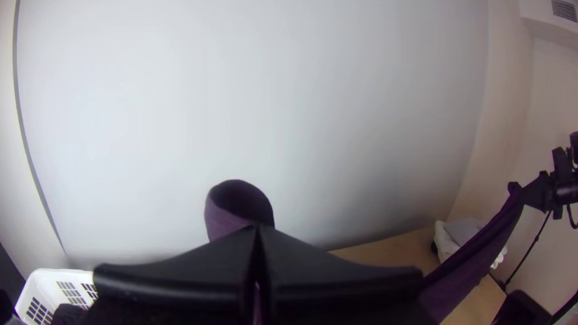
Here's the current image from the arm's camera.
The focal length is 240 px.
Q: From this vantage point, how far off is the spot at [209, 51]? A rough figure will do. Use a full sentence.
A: In camera coordinates, the spot at [209, 51] has a depth of 53cm.
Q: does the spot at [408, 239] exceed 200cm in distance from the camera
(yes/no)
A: No.
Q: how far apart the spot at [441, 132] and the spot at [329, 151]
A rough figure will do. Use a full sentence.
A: A string stretched from the spot at [441, 132] to the spot at [329, 151] would measure 54cm.
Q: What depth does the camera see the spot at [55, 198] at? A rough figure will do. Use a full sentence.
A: Seen from the camera, the spot at [55, 198] lies at a depth of 52cm.
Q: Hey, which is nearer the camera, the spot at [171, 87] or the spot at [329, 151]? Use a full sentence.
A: Between the spot at [171, 87] and the spot at [329, 151], the one more in the foreground is the spot at [171, 87].
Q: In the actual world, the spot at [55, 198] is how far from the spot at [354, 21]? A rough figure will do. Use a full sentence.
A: In the real scene, the spot at [55, 198] and the spot at [354, 21] are separated by 111cm, point to point.
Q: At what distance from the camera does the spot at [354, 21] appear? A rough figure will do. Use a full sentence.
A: The estimated depth of the spot at [354, 21] from the camera is 59cm.
